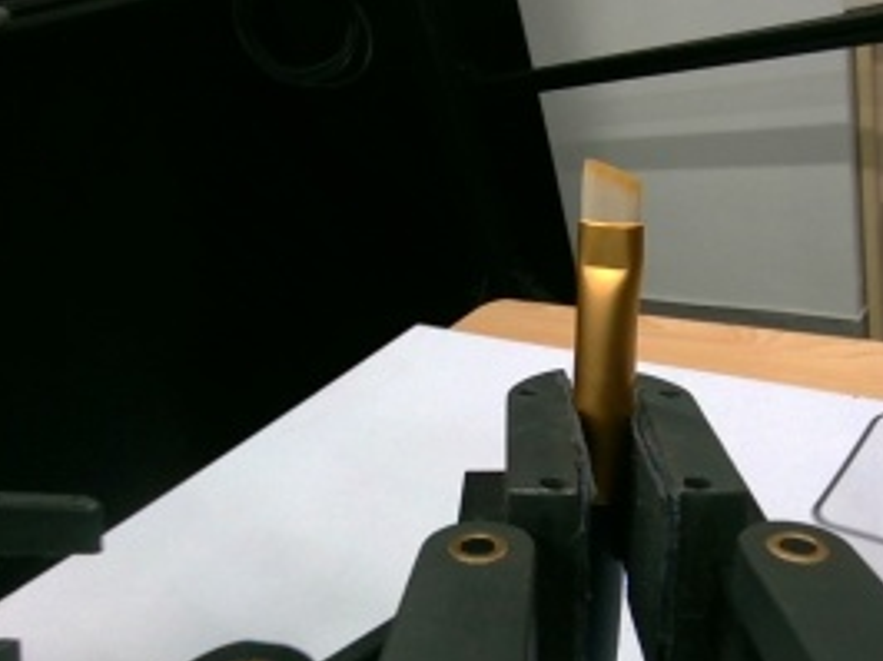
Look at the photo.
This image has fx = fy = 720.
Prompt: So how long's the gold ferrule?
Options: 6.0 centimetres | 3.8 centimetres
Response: 3.8 centimetres

